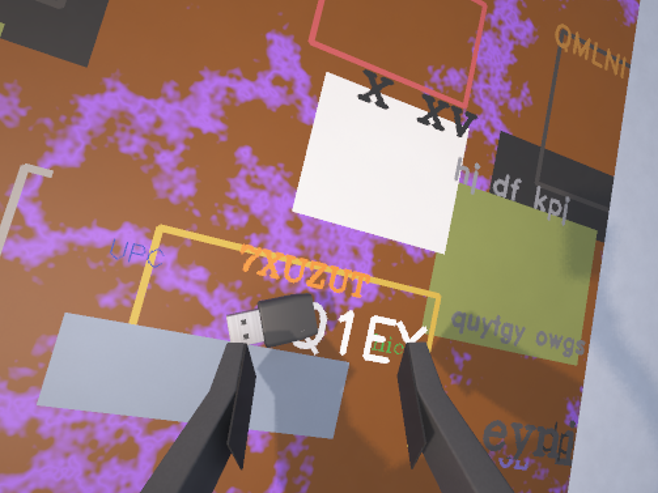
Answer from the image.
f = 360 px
Can you tell how far the plug located at (275, 321) is from the camera in cm? Answer in a sentence.
In this image, the depth of the plug located at (275, 321) is roughly 13 cm.
From the camera, how far is the point at (578, 463) in cm? Answer in a sentence.
The z-distance from the camera to the point at (578, 463) is 117 cm.
Give the depth of the point at (359, 273) relative to the camera. Measure in cm. Answer in a sentence.
The point at (359, 273) appears at a camera distance of 15 cm.
Depth of the point at (182, 88) from the viewer in cm? Answer in a sentence.
The point at (182, 88) sits 14 cm from the camera.
Is the distance from the camera to the point at (657, 276) greater than the distance to the point at (351, 22)? Write 1 for yes and 0 for no.
1
